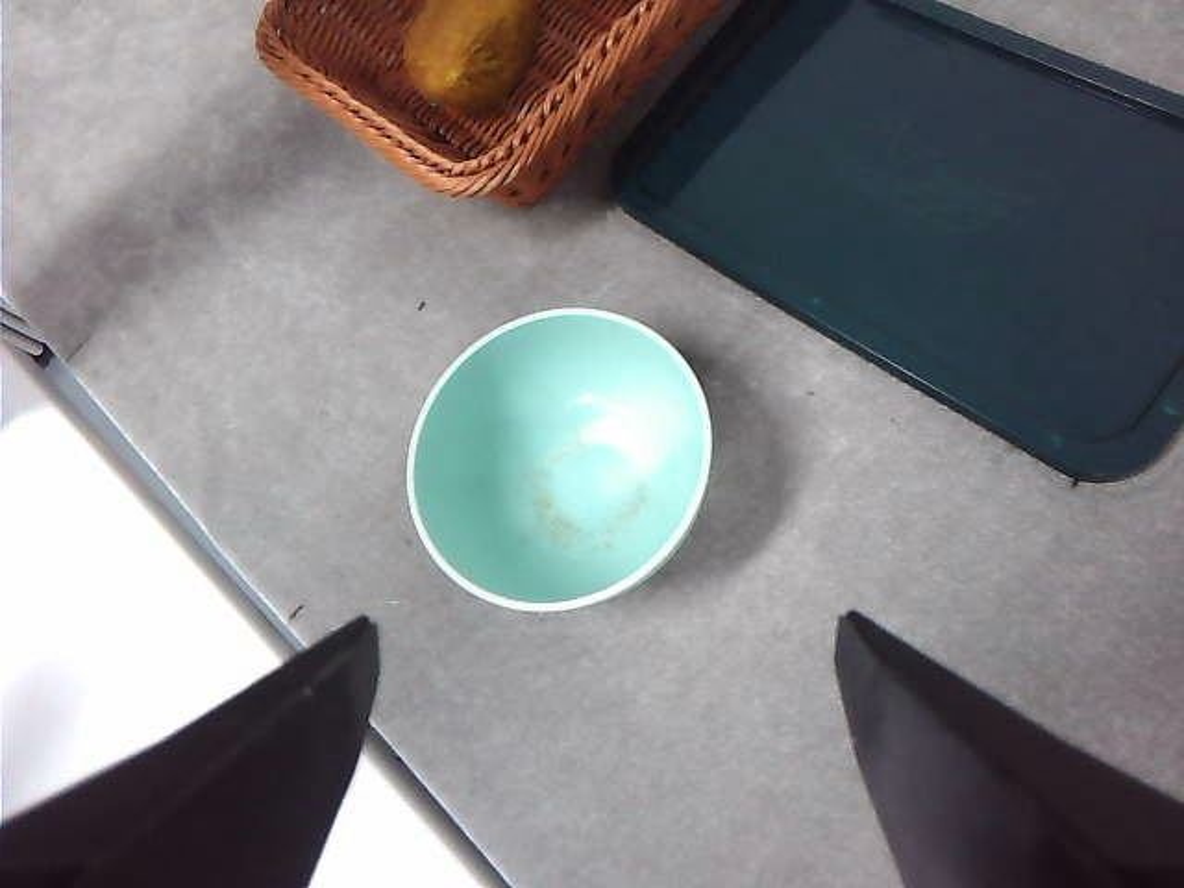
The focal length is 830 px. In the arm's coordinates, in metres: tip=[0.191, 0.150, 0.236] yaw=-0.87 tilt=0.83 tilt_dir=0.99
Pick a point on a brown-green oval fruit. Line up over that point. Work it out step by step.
Brown-green oval fruit: pixel (470, 49)
Going straight down, the gripper lands at: (774, 742)
Error right in the image ~ -0.116 m
Error up in the image ~ 0.317 m
Image right, in the arm's axes = (cos(yaw), sin(yaw)) = (cos(-0.87), sin(-0.87)) = (0.645, -0.764)
Image up, in the arm's axes = (-sin(yaw), cos(yaw)) = (0.764, 0.645)
Move = error right * image right + error up * image up = -0.116 * (0.645, -0.764) + 0.317 * (0.764, 0.645) = (0.167, 0.293) m
New position = tip + move = (0.191, 0.150) + (0.167, 0.293) = (0.358, 0.443) m
Length of the move = sqrt(0.167**2 + 0.293**2) = 0.337 m
Lined up already (within 0.02 m)? 0.337 >= 0.02, so no
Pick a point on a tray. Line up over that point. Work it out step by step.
Tray: pixel (925, 204)
Going straight down, the gripper lands at: (774, 742)
Error right in the image ~ 0.082 m
Error up in the image ~ 0.218 m
Image right, in the arm's axes = (cos(yaw), sin(yaw)) = (cos(-0.87), sin(-0.87)) = (0.645, -0.764)
Image up, in the arm's axes = (-sin(yaw), cos(yaw)) = (0.764, 0.645)
Move = error right * image right + error up * image up = 0.082 * (0.645, -0.764) + 0.218 * (0.764, 0.645) = (0.219, 0.078) m
New position = tip + move = (0.191, 0.150) + (0.219, 0.078) = (0.410, 0.228) m
Length of the move = sqrt(0.219**2 + 0.078**2) = 0.232 m
Lined up already (within 0.02 m)? 0.232 >= 0.02, so no
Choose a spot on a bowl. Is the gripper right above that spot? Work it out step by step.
Bowl: pixel (561, 459)
Going straight down, the gripper lands at: (774, 742)
Error right in the image ~ -0.084 m
Error up in the image ~ 0.118 m
Image right, in the arm's axes = (cos(yaw), sin(yaw)) = (cos(-0.87), sin(-0.87)) = (0.645, -0.764)
Image up, in the arm's axes = (-sin(yaw), cos(yaw)) = (0.764, 0.645)
Move = error right * image right + error up * image up = -0.084 * (0.645, -0.764) + 0.118 * (0.764, 0.645) = (0.036, 0.140) m
New position = tip + move = (0.191, 0.150) + (0.036, 0.140) = (0.227, 0.290) m
Length of the move = sqrt(0.036**2 + 0.140**2) = 0.145 m
Lined up (within 0.02 m)? 0.145 >= 0.02, so no
